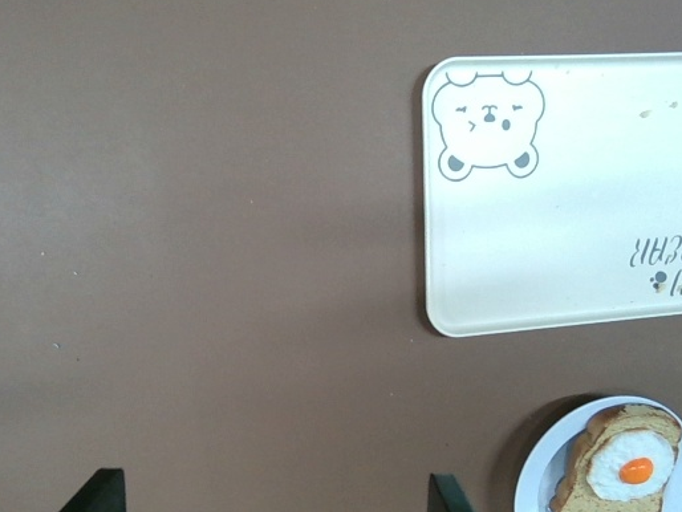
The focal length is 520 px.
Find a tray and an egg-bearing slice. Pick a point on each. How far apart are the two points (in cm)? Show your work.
Tray: at (579, 169), depth ≈ 51.8 cm
Egg-bearing slice: at (632, 466), depth ≈ 53.0 cm
Offset across the image ≈ 31.2 cm
Depth offset = 53.0 - 51.8 = 1.2 cm
Straight-line distance = √(offset across the image² + depth offset²) = √(31.2² + 1.2²) = 31.2 cm
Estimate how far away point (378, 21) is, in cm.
46.7
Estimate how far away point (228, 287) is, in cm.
49.2
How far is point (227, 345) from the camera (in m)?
0.501
